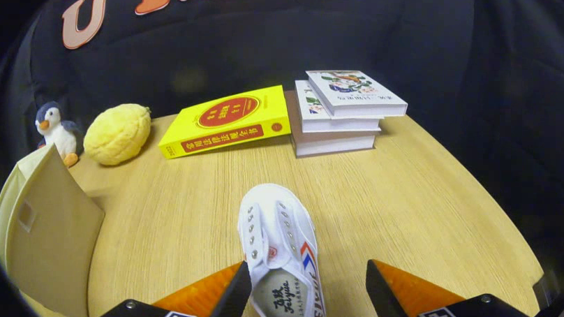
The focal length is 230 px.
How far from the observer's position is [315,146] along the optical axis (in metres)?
0.40

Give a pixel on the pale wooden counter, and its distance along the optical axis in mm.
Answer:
(411, 207), 288 mm

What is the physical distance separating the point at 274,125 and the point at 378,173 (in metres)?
0.20

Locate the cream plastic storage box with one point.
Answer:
(40,241)

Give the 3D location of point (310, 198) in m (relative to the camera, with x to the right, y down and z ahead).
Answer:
(0.041, 0.066, 0.322)

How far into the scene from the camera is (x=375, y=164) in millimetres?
380

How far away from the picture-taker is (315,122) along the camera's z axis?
0.40m

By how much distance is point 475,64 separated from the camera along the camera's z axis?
42.4 centimetres

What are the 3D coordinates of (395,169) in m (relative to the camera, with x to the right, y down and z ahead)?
(0.198, 0.020, 0.365)

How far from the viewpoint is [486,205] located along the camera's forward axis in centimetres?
26.1

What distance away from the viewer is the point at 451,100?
1.830 ft

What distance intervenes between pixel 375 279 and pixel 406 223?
0.615 feet

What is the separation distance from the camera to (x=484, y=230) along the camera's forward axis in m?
0.22

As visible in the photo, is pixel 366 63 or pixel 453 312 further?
pixel 366 63

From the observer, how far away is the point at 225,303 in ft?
0.29

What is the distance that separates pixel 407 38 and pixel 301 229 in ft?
2.41

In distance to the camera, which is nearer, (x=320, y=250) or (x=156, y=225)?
(x=320, y=250)

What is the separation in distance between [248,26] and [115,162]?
1.697ft

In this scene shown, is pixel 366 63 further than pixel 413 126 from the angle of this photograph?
Yes
